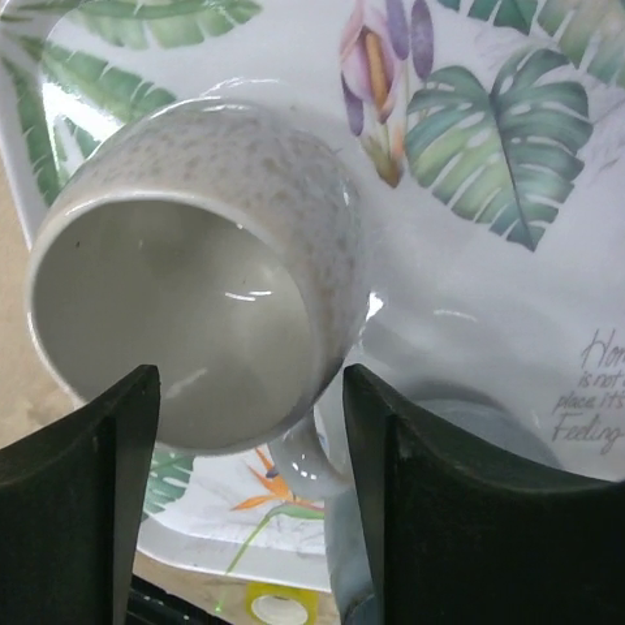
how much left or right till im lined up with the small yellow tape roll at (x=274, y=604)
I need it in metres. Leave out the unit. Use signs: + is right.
+0.014

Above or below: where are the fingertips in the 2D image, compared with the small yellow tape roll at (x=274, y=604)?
above

